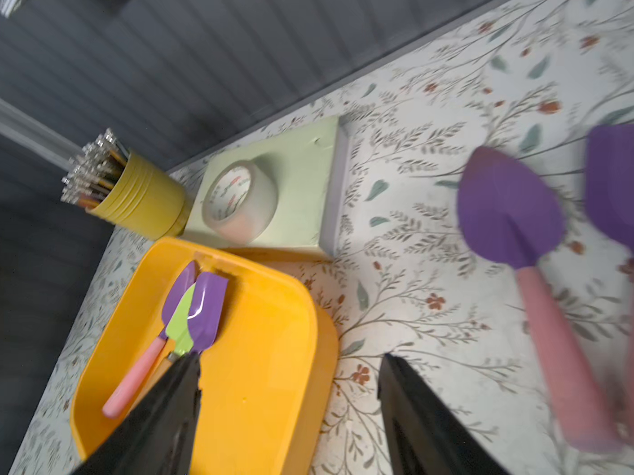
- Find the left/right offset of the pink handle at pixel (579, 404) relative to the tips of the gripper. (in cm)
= right by 16.4
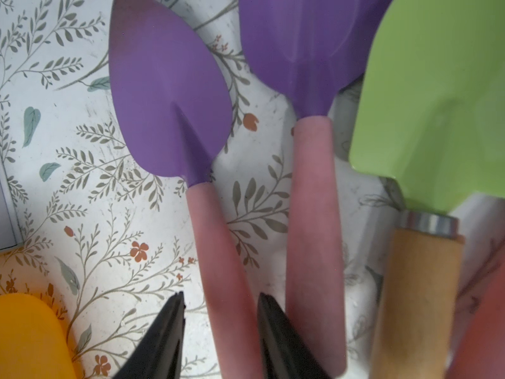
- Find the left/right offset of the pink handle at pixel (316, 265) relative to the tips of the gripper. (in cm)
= right by 3.7
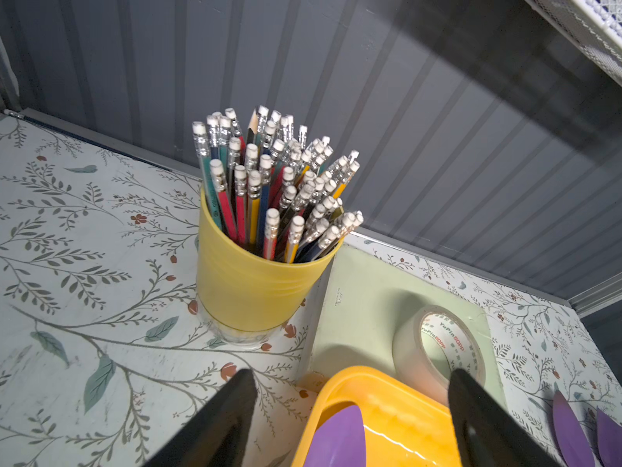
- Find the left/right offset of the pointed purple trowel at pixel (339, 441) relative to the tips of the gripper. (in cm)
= left by 0.9
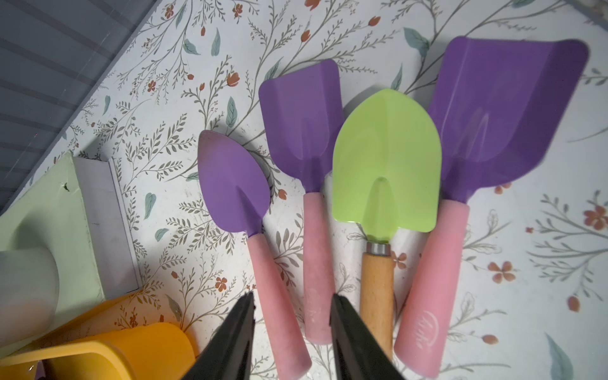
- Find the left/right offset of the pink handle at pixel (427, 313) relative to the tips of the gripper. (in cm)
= right by 8.1
